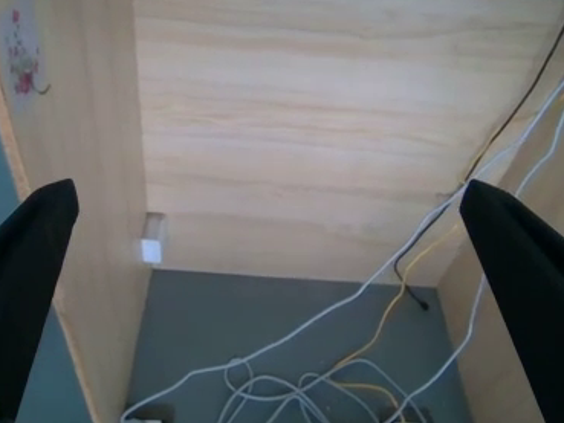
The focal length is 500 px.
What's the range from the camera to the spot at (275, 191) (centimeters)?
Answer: 112.7 centimeters
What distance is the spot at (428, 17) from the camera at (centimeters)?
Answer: 87.4 centimeters
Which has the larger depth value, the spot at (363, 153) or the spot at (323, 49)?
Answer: The spot at (363, 153)
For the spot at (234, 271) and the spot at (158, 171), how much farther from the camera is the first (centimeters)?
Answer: 24.4 centimeters
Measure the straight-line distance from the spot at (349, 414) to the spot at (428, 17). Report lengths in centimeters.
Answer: 80.9 centimeters
